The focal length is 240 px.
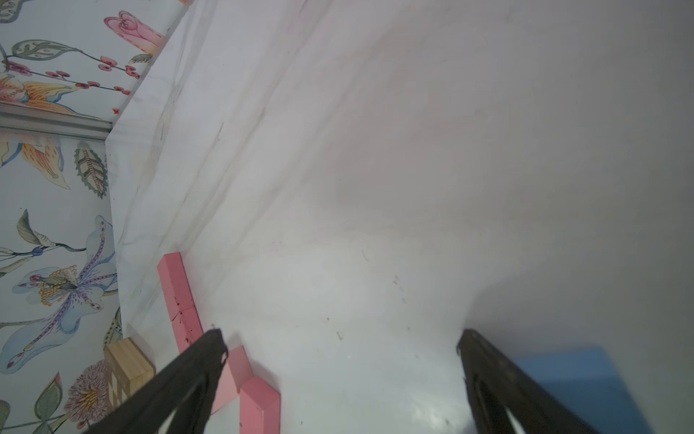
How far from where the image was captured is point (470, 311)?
0.329ft

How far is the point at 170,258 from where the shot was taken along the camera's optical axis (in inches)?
9.96

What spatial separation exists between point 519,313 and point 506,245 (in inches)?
0.94

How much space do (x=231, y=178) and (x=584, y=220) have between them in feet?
0.69

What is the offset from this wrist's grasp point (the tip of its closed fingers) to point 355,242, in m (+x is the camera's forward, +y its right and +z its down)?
(0.036, 0.008, -0.033)

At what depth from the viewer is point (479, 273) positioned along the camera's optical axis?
3.84 inches

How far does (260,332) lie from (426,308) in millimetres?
132

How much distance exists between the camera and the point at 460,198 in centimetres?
10.1

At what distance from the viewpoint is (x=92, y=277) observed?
44.4 cm

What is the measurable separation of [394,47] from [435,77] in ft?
0.09

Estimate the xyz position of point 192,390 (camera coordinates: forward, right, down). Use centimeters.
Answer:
(7.9, -4.8, 5.6)

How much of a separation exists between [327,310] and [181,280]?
0.612 ft

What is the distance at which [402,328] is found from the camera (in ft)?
0.39

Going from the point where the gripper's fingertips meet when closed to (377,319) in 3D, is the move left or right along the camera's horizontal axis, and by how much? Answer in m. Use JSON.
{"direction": "right", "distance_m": 0.019}

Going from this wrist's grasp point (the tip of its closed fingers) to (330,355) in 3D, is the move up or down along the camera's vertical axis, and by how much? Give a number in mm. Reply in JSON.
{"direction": "down", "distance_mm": 31}

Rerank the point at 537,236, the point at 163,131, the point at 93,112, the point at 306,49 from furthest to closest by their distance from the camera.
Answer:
1. the point at 93,112
2. the point at 163,131
3. the point at 306,49
4. the point at 537,236

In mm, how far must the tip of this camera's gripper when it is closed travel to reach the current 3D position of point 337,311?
46

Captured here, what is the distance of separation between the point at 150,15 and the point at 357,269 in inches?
15.20

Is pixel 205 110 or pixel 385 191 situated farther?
pixel 205 110

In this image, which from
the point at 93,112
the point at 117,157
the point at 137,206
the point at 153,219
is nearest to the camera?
the point at 153,219

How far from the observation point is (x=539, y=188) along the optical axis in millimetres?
86

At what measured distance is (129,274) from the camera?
14.90 inches

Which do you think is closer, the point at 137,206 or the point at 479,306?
the point at 479,306

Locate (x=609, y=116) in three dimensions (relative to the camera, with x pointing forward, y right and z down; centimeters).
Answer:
(7.5, 8.4, -2.6)

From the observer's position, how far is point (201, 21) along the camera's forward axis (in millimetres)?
222

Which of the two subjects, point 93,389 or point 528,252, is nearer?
point 528,252

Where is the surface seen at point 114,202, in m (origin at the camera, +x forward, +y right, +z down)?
(0.419, -0.388, -0.009)
